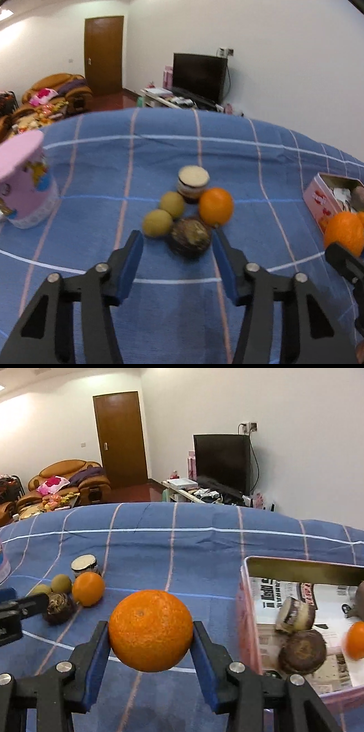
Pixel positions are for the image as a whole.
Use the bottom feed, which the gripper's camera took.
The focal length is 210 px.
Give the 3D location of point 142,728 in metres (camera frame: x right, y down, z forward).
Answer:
(-0.022, 0.121, 0.103)

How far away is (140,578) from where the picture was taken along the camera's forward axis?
9.93 inches

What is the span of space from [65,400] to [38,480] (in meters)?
1.749

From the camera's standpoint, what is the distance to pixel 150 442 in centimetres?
374.6

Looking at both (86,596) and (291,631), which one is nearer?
(291,631)

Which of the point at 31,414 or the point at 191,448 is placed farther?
the point at 31,414

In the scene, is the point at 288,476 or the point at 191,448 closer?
the point at 288,476

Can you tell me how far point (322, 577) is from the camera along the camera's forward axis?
214mm

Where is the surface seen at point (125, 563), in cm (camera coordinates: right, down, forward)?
(-7.4, 1.8, 26.8)

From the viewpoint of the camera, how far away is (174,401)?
2343 mm

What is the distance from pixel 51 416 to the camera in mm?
2869

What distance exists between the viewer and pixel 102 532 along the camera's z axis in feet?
0.947

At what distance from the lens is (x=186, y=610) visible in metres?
0.106

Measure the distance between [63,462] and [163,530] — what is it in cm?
391.3

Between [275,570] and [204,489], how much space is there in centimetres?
176.8

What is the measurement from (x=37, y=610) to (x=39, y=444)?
14.352 ft

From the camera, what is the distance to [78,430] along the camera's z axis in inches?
128.18
